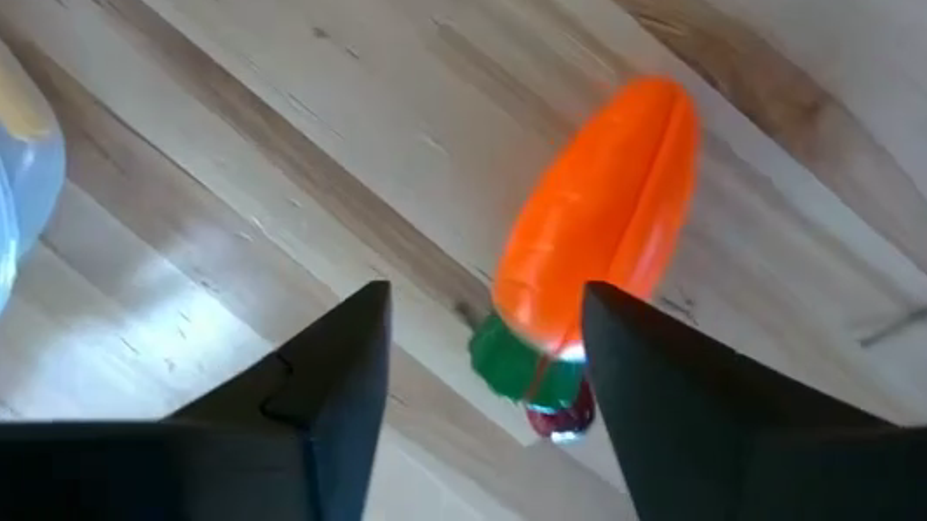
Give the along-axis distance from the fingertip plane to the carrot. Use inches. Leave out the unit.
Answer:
0.8
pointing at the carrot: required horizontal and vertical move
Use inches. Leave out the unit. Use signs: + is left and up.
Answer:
[-1.0, 0.3]
